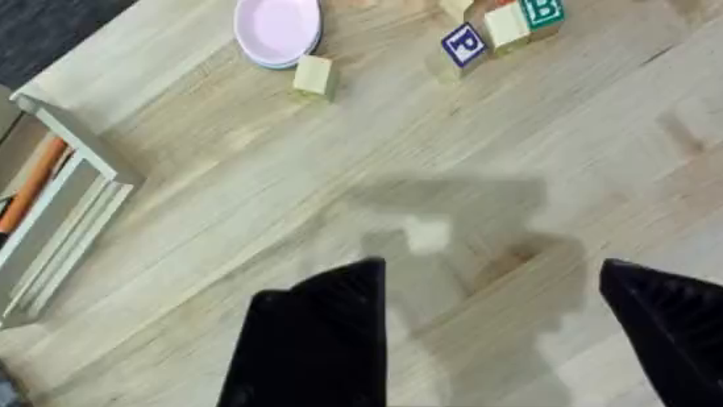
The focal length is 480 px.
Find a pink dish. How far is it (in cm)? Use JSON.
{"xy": [277, 24], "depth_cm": 44.6}
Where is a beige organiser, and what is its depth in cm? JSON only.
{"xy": [19, 278], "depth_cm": 47.2}
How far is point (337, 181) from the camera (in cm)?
44.5
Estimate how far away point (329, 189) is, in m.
0.445
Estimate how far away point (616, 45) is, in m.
0.416
